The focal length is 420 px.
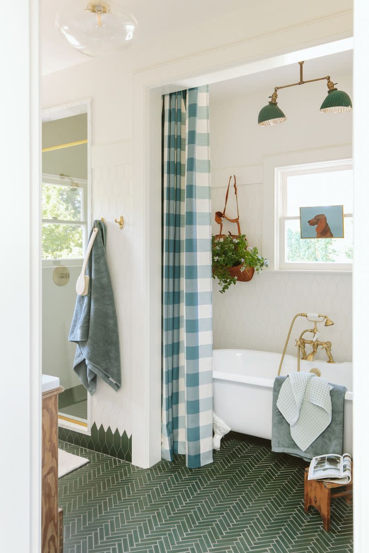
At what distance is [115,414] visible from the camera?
2.98 metres

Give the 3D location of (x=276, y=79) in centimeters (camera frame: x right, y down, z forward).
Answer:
(78, -168, 356)

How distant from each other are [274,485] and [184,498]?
581mm

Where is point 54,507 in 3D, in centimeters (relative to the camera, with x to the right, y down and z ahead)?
(-52, 93, 168)

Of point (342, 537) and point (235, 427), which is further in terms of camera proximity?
point (235, 427)

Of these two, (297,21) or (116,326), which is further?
(116,326)

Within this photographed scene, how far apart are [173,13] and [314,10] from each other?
0.79 meters

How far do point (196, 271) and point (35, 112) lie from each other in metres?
2.14

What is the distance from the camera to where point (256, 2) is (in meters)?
2.24

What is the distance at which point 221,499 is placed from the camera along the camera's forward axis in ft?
8.04

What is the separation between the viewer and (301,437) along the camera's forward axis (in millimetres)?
2613

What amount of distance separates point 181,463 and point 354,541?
2.59 meters

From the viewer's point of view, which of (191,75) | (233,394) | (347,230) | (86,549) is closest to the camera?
(86,549)

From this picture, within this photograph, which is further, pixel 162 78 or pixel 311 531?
pixel 162 78

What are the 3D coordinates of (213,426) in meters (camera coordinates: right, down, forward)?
(0.21, 1.12, 3.11)

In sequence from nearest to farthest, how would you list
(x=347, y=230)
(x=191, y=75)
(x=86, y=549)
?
(x=86, y=549) → (x=191, y=75) → (x=347, y=230)

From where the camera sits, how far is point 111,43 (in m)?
1.79

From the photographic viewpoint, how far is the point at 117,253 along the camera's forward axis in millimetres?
2947

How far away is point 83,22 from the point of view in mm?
1667

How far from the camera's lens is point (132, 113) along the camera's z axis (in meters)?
2.83

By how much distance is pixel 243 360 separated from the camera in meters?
3.88

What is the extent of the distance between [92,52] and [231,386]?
90.1 inches

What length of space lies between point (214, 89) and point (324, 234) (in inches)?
64.6
